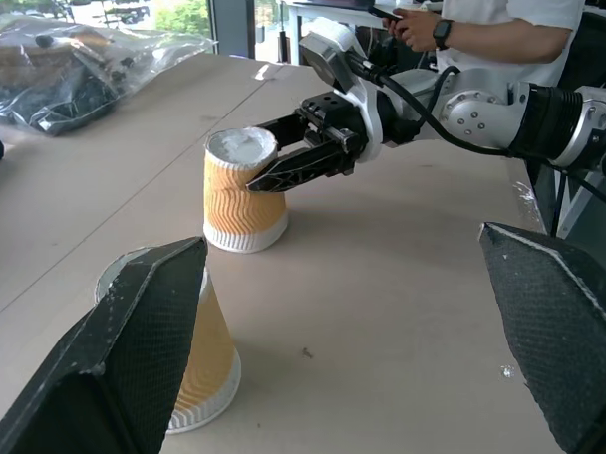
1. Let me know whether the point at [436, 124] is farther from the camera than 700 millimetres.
no
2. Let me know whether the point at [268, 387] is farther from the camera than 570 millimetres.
no
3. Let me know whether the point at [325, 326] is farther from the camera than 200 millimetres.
yes
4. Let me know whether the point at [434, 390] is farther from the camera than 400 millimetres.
no
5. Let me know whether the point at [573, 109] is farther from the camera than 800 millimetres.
no
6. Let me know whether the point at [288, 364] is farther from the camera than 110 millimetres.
yes
